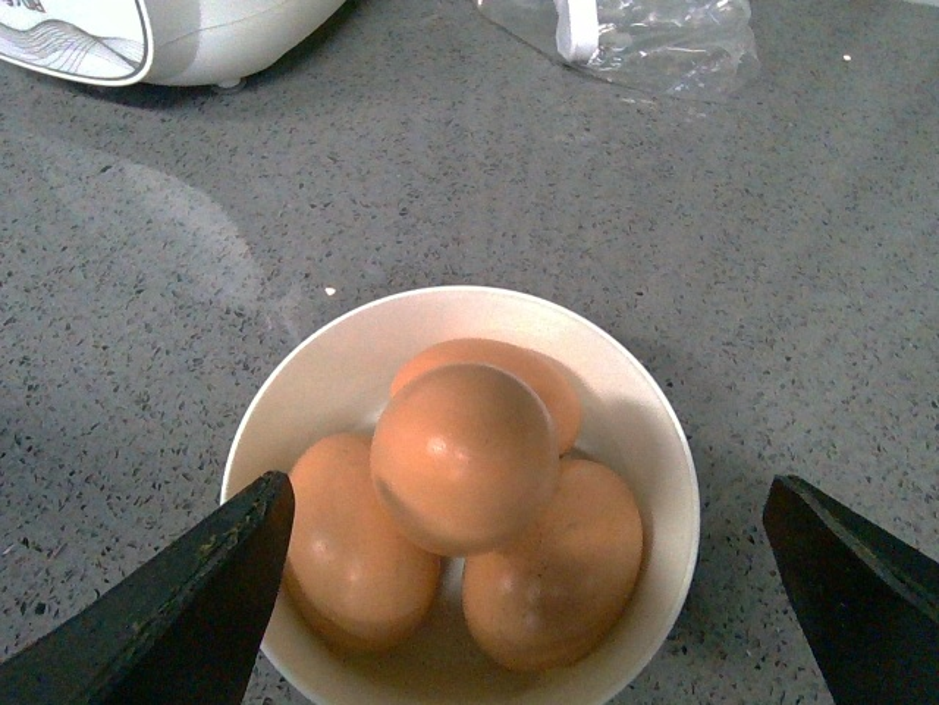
<question>Is my end effector aligned on the egg at <464, 447> inside 2 cm? Return a boolean.</question>
<answer>true</answer>
<question>Give me the depth of the egg at <464, 447>. Give it in centimetres. No need to be exact.</question>
<answer>11 cm</answer>
